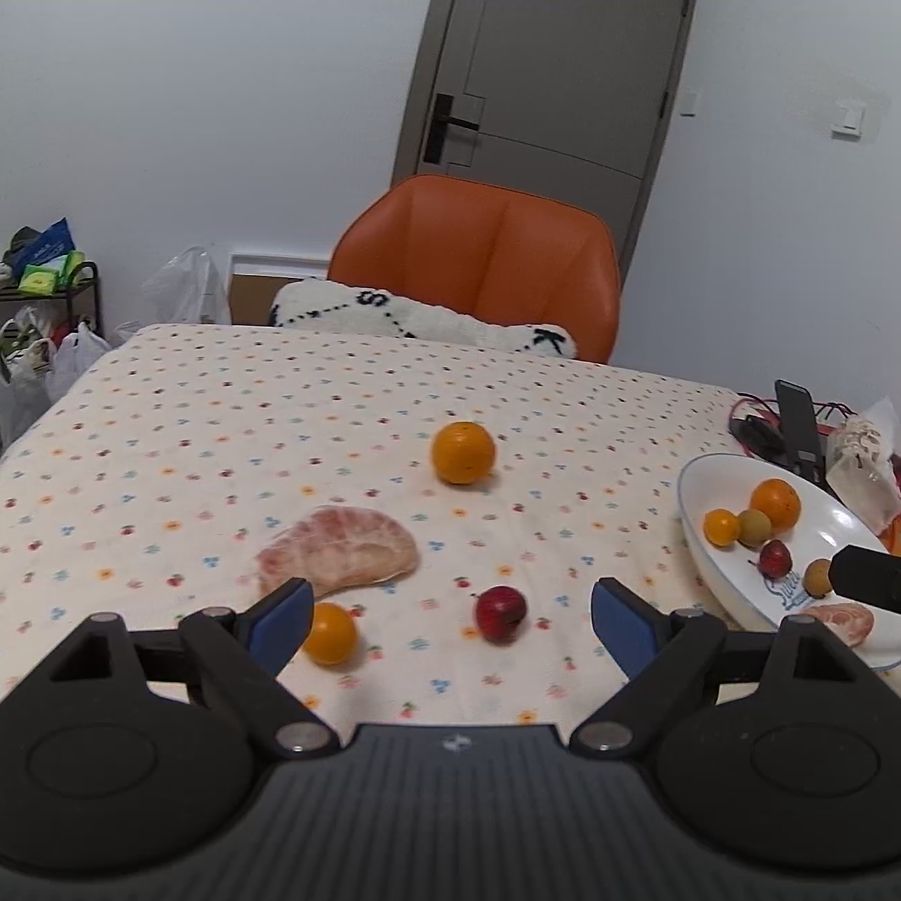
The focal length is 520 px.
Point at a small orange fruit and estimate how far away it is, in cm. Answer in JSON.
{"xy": [330, 633], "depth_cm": 19.2}
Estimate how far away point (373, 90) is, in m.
1.27
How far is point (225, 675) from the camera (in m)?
0.07
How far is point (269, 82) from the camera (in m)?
1.19
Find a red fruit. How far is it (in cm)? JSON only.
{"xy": [500, 612], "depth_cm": 22.0}
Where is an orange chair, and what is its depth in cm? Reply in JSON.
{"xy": [482, 263], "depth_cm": 82.2}
